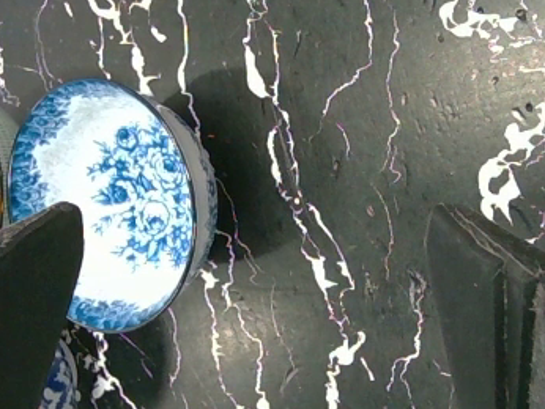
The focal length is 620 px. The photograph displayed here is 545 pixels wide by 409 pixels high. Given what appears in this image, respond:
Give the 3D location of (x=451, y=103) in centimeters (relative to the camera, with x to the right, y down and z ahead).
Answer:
(7.5, -4.2, 25.4)

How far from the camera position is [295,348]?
30.9 centimetres

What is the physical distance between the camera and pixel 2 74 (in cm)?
38.9

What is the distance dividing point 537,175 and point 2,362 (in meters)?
0.205

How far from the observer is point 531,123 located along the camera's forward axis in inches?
9.44

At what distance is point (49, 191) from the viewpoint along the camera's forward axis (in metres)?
0.324

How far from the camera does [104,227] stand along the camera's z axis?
0.337m

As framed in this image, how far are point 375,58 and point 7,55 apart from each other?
0.800 feet

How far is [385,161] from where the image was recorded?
27.2 centimetres

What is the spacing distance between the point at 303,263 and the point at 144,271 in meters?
0.083

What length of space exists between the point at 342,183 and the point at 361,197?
1.1 centimetres

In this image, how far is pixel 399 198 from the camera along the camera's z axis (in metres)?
0.272

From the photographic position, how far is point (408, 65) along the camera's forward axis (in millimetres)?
260

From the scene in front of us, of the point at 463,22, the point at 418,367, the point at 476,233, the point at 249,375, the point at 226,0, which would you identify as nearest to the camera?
the point at 476,233

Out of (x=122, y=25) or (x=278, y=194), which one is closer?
(x=278, y=194)

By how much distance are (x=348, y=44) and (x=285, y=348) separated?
150 millimetres

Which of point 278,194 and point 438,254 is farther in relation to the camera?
point 278,194

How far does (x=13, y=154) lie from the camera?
0.308 meters

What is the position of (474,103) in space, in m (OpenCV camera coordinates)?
(0.083, -0.042, 0.249)

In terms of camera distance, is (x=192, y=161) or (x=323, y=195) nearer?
(x=192, y=161)

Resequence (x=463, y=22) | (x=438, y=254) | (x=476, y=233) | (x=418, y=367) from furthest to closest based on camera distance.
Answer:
(x=418, y=367) > (x=463, y=22) > (x=438, y=254) > (x=476, y=233)

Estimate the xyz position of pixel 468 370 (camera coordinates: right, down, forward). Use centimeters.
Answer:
(3.8, 3.2, 12.3)

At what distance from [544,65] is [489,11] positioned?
0.031m
